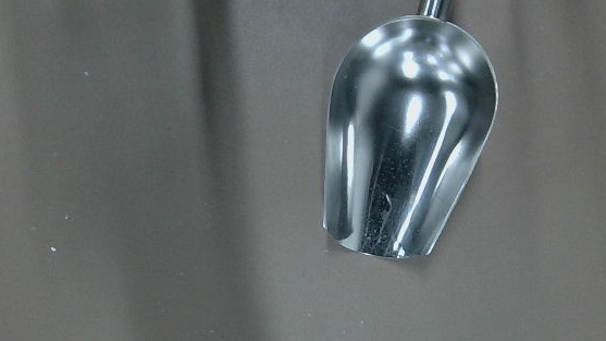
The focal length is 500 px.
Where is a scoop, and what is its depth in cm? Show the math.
Position in the image: (412, 100)
Endpoints: (331, 95), (493, 117)
Apparent size = √((493 − 331)² + (117 − 95)²) = 163 px
Physical size ≈ 9.9 cm
Distance = focal length × physical size ÷ apparent size = 500 × 9.9 ÷ 163 = 30.4 cm
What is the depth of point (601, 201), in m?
0.335
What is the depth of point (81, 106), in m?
0.332
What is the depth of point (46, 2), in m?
0.328
